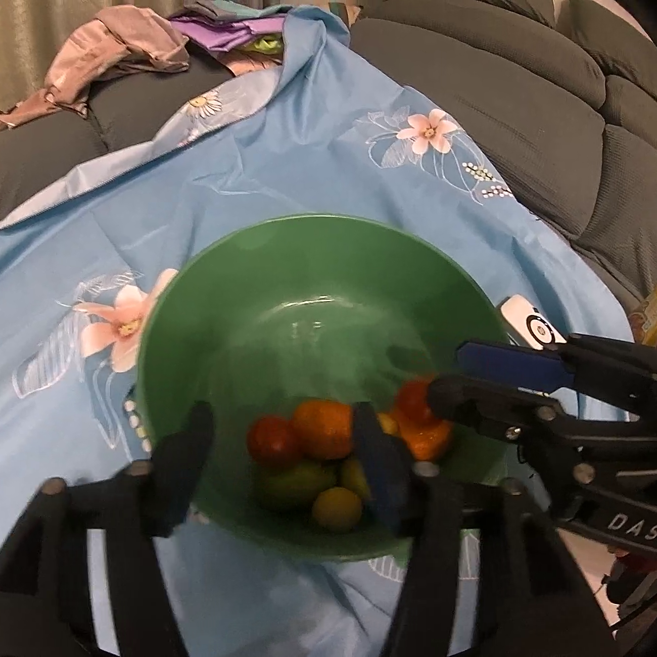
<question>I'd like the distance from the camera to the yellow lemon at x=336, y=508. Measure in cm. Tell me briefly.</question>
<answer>The distance between the lens and the yellow lemon at x=336, y=508 is 13.6 cm.</answer>
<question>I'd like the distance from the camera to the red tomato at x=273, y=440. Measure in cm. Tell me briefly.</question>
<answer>The distance between the lens and the red tomato at x=273, y=440 is 15.3 cm.</answer>
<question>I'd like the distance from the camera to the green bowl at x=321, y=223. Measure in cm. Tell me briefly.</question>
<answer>The distance between the lens and the green bowl at x=321, y=223 is 21.1 cm.</answer>
